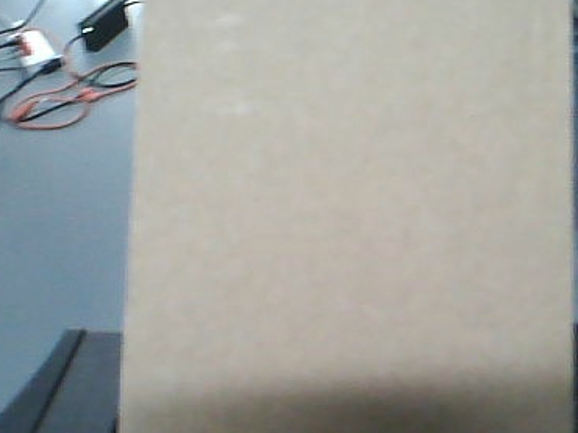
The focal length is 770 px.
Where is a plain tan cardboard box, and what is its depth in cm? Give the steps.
Pixel: (353, 128)
Endpoints: (133, 192), (572, 192)
Apparent span = 572 - 133 = 439 px
Real span ~ 4.6 cm
Depth = focal length * real span / apparent span = 770 * 4.6 / 439 = 8.1 cm
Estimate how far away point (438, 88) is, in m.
0.081
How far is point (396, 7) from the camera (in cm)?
8.3
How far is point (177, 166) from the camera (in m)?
0.082
